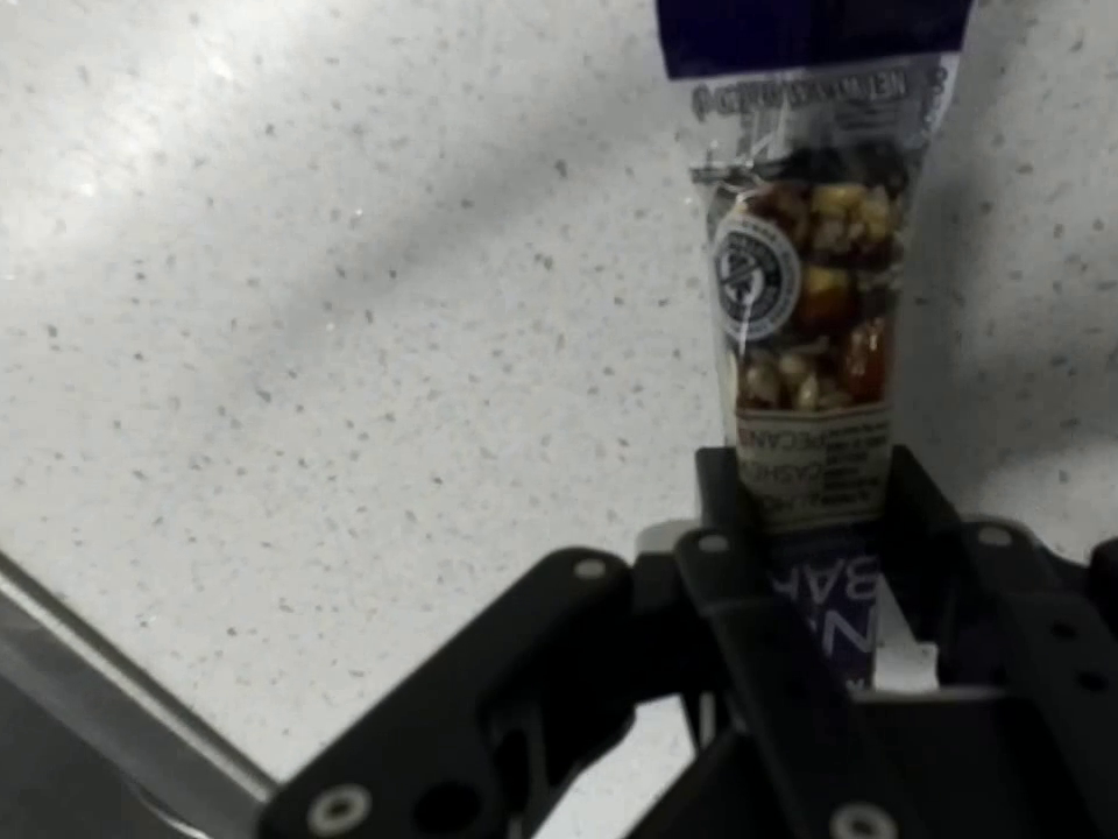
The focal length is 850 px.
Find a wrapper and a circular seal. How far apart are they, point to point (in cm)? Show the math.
Wrapper: at (811, 79), depth ≈ 11.7 cm
Circular seal: at (754, 258), depth ≈ 12.9 cm
Gap across the image ≈ 2.3 cm
Depth gap = 12.9 - 11.7 = 1.2 cm
Distance = √(gap across the image² + depth gap²) = √(2.3² + 1.2²) = 2.6 cm
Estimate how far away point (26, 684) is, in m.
0.27
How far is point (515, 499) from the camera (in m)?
0.21
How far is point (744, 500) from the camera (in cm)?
14.7
